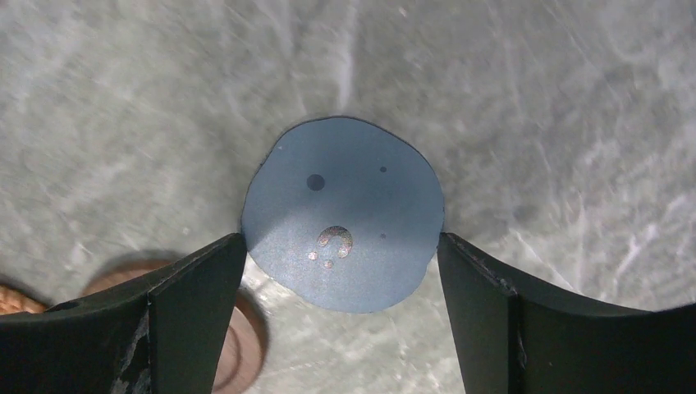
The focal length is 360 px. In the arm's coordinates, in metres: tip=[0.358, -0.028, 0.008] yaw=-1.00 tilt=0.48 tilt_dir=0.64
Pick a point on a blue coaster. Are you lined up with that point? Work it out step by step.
Blue coaster: at (345, 197)
Where the gripper would land: (340, 238)
Error right in the image ≈ 0.002 m
Error up in the image ≈ 0.019 m
Image right, in the arm's axes = (cos(yaw), sin(yaw)) = (cos(-1.00), sin(-1.00)) = (0.540, -0.841)
Image up, in the arm's axes = (-sin(yaw), cos(yaw)) = (0.841, 0.540)
Move = error right * image right + error up * image up = 0.002 * (0.540, -0.841) + 0.019 * (0.841, 0.540) = (0.017, 0.009) m
Target = tip + move = (0.358, -0.028) + (0.017, 0.009) = (0.375, -0.019) m
Distance to move = sqrt(0.017^2 + 0.009^2) = 0.019 m
Lined up (within 0.02 m)? 0.019 < 0.02, so yes
